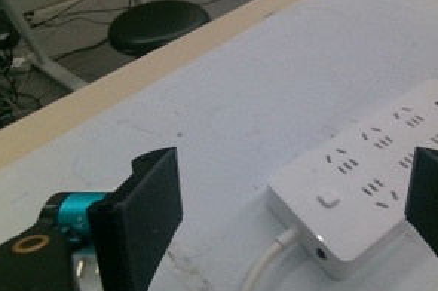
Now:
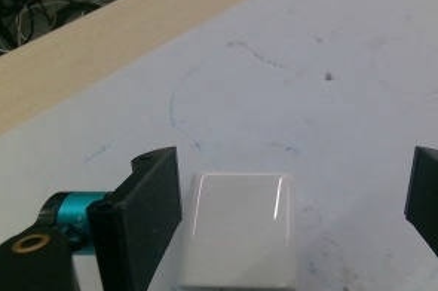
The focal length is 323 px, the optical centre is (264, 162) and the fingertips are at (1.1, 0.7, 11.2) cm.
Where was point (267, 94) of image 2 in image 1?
[138, 149]
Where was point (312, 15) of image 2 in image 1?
[175, 98]
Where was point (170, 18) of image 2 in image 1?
[84, 111]
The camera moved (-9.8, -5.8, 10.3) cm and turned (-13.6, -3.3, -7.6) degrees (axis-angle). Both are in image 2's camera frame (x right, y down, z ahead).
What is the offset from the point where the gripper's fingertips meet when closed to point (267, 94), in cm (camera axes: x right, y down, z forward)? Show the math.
Match in image 1: (138, 149)
Lens distortion: small
Corrected for the turn = (138, 149) rotated by (13.6, 3.3, 7.6) degrees = (162, 55)
Shift in x = 162 - 267 = -105 px
Pixels from centre = 162 - 264 = -102 px
Depth = (focal length * move right - pixels from centre * move ahead) / shift = (323 * (-9.8) - (-102) * 10.3) / (-105) = (-3165.4 - (-1050.6)) / (-105) = -2114.8 / (-105) = 20.1 cm
Right of the camera = (x - centre x) * depth / focal length = (267 - 264) * 20.1 / 323 = 0.2 cm
Down from the camera = (y - centre y) * depth / focal length = (94 - 162) * 20.1 / 323 = -4.2 cm
Offset = (right, down, depth) - fingertips = (0.2, -4.2, 20.1) - (1.1, 0.7, 11.2) = (-0.9, -4.9, 8.9) cm
Between the fingers? no
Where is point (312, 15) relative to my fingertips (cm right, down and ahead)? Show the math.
Match in image 1: (175, 98)
Lens distortion: small
Corrected for the turn = (175, 98) rotated by (13.6, 3.3, 7.6) degrees = (203, 3)
Shift in x = 203 - 312 = -109 px
Pixels from centre = 203 - 264 = -61 px
Depth = (focal length * move right - pixels from centre * move ahead) / shift = (323 * (-9.8) - (-61) * 10.3) / (-109) = (-3165.4 - (-628.3)) / (-109) = -2537.1 / (-109) = 23.3 cm
Right of the camera = (x - centre x) * depth / focal length = (312 - 264) * 23.3 / 323 = 3.5 cm
Down from the camera = (y - centre y) * depth / focal length = (15 - 162) * 23.3 / 323 = -10.6 cm
Offset = (right, down, depth) - fingertips = (3.5, -10.6, 23.3) - (1.1, 0.7, 11.2) = (2.4, -11.3, 12.1) cm
Between the fingers? no
